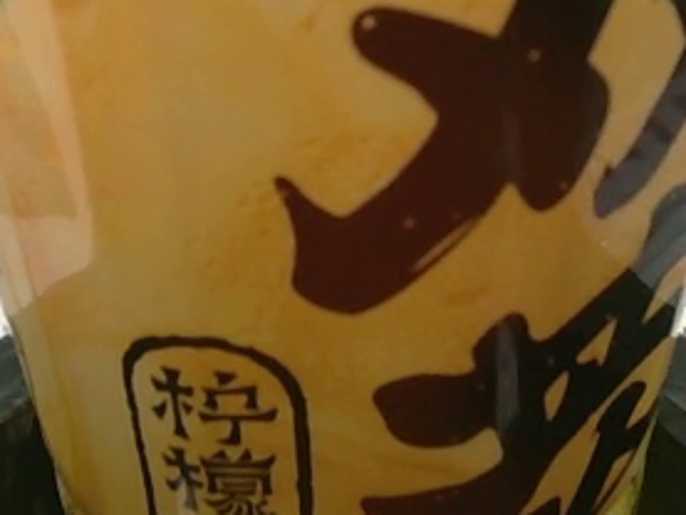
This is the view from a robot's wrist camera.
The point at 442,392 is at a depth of 6.7 cm.
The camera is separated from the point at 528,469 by 7.4 cm.
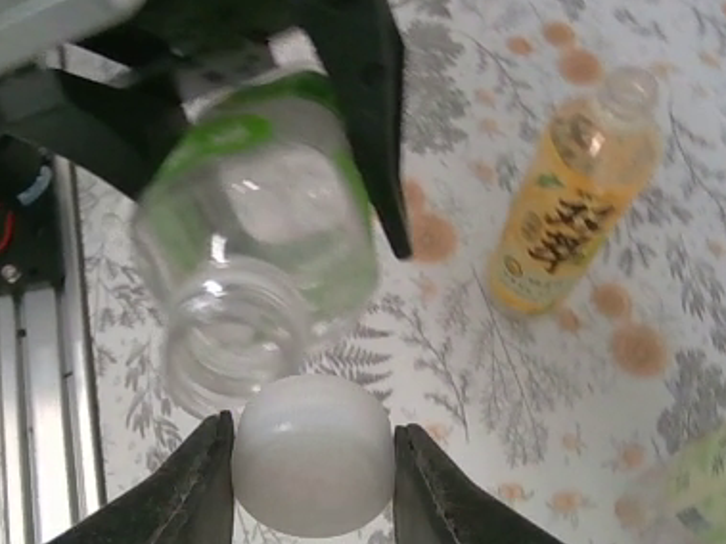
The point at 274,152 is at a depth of 19.3 cm.
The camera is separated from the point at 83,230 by 56.7 cm.
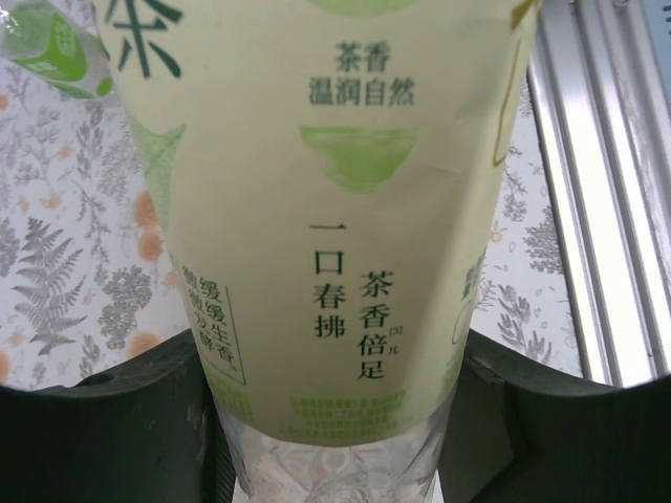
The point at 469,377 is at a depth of 8.8 cm.
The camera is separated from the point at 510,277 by 32.3 cm.
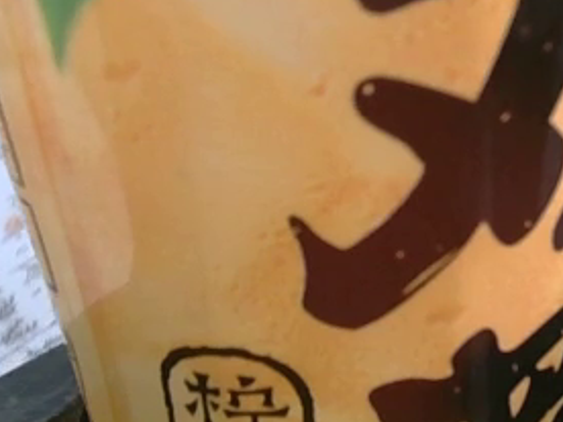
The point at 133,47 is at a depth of 5.2 cm.
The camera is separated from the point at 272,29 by 4.9 cm.
